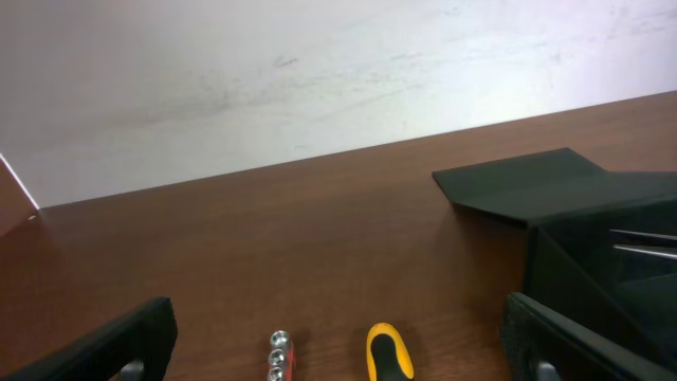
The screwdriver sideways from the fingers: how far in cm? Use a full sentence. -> The left-right offset of the screwdriver with respect to the end effector is 3.4 centimetres to the right.
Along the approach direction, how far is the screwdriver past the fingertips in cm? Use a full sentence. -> Looking down the gripper's axis, the fingertips are behind the screwdriver by 8.6 centimetres.
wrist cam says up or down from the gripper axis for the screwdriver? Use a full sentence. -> In the gripper's camera frame, the direction toward the screwdriver is down.
